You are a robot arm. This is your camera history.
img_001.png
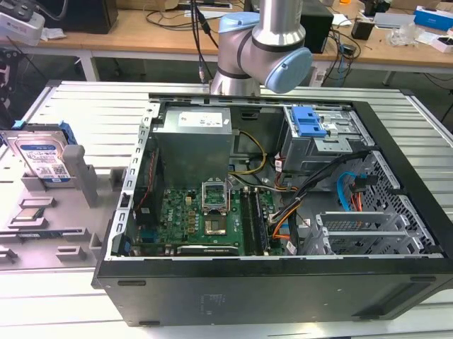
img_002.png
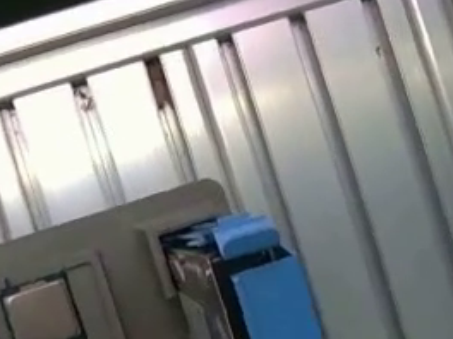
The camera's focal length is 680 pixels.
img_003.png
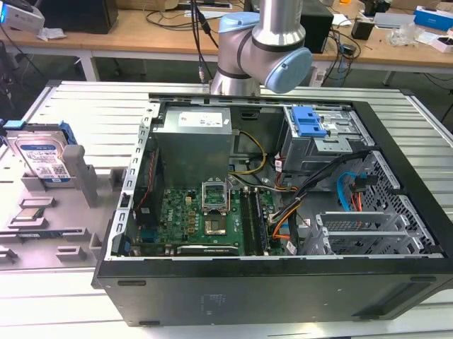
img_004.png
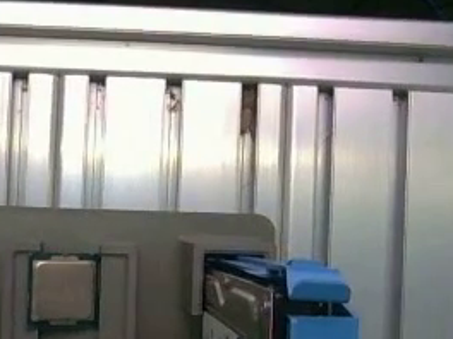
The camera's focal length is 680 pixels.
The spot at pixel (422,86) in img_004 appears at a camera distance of 386 mm.
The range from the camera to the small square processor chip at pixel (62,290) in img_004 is 324 mm.
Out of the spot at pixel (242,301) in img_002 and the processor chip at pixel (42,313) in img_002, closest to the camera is the spot at pixel (242,301) in img_002.
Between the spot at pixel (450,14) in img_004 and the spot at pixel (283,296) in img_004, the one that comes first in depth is the spot at pixel (283,296) in img_004.
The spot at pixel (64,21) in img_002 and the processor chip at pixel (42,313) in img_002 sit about 152 mm from each other.
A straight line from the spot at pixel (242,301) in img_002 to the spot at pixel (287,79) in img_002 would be 199 mm long.
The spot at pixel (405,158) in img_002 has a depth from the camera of 382 mm.
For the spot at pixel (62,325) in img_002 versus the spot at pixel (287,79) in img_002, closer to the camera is the spot at pixel (62,325) in img_002.
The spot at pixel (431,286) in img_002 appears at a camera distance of 377 mm.
